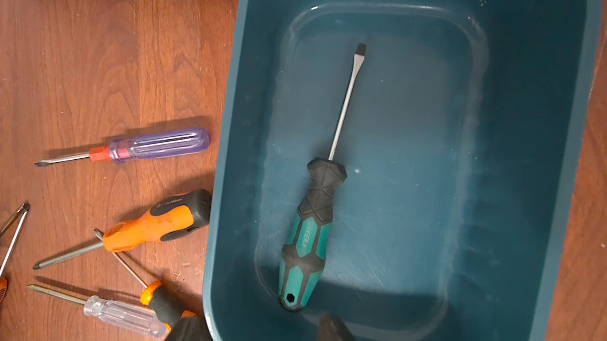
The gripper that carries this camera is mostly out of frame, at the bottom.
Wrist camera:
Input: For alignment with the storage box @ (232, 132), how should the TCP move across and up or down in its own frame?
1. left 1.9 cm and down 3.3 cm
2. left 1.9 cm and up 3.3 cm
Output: 2
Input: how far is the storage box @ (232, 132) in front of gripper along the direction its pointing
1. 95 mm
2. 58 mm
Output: 1
